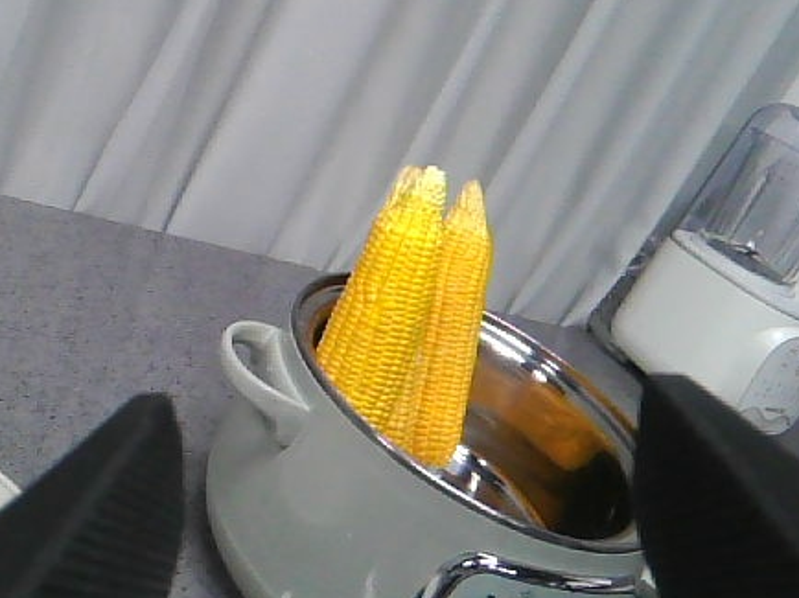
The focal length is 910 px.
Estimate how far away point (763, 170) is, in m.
1.081
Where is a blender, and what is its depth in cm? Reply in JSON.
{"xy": [741, 304], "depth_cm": 100.7}
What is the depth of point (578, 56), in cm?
92.6
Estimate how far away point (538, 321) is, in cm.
112.0
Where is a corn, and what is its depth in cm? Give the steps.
Pixel: (372, 341)
Edge pixels: (340, 294), (429, 309)
Size in pixels = √((429 - 340)² + (309 - 294)²) = 90 px
Actual size ≈ 4.7 cm
Depth = focal length × actual size / size in pixels = 910 × 4.7 / 90 = 47.5 cm
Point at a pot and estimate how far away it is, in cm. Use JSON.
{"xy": [477, 576], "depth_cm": 40.5}
